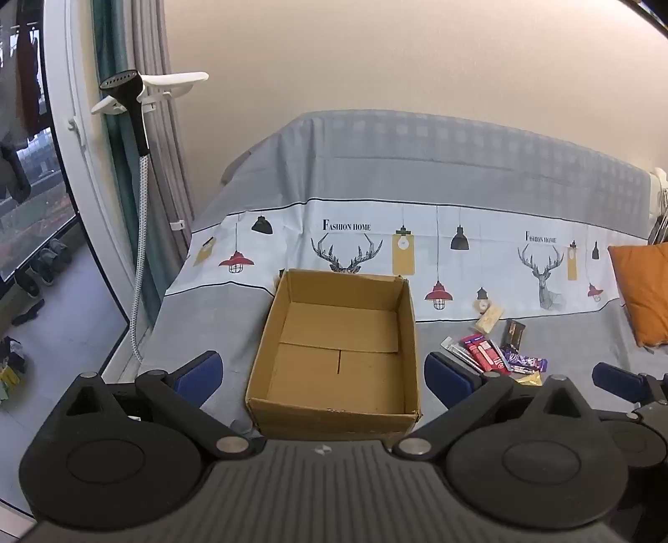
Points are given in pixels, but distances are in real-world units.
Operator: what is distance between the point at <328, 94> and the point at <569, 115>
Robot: around 878 millimetres
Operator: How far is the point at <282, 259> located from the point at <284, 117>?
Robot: around 528 millimetres
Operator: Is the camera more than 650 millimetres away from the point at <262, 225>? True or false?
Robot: true
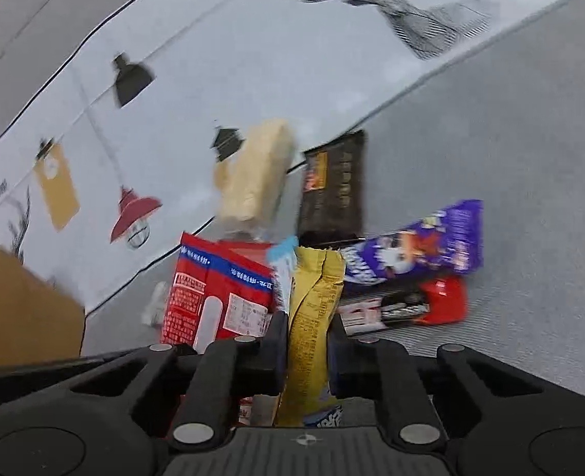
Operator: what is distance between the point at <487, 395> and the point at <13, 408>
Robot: around 93 millimetres
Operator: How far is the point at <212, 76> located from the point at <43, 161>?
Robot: around 272 millimetres
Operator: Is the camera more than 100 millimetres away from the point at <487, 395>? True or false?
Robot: false
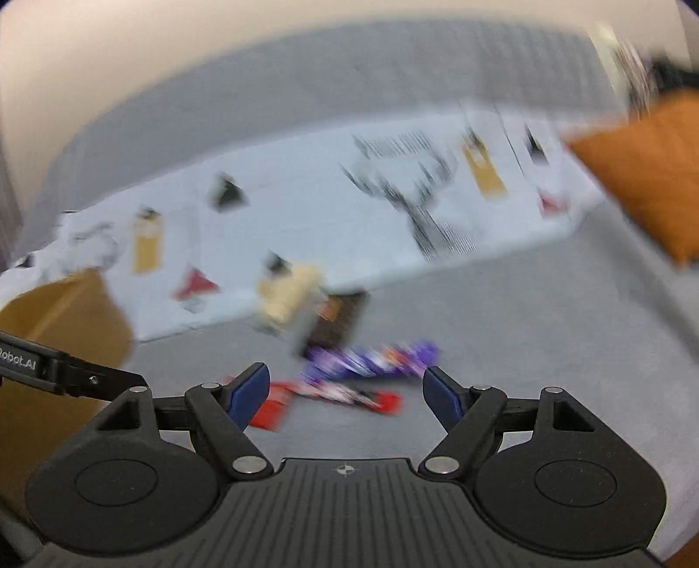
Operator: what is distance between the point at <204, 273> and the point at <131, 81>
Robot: around 672 millimetres
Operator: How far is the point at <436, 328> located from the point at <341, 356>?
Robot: around 104 millimetres
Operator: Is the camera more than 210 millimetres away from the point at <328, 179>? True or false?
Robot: true
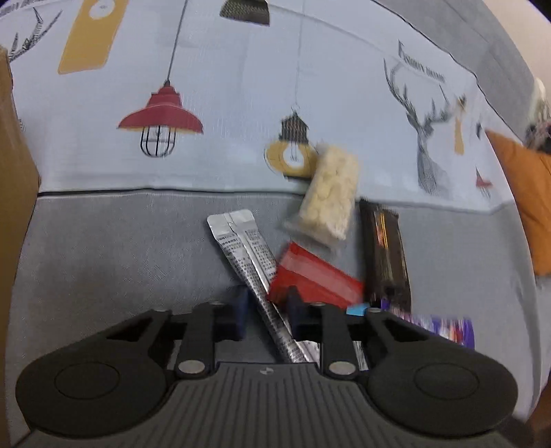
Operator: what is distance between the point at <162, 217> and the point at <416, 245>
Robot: around 261 millimetres
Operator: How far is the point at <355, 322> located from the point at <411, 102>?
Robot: around 369 millimetres
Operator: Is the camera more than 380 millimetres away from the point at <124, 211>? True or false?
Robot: false
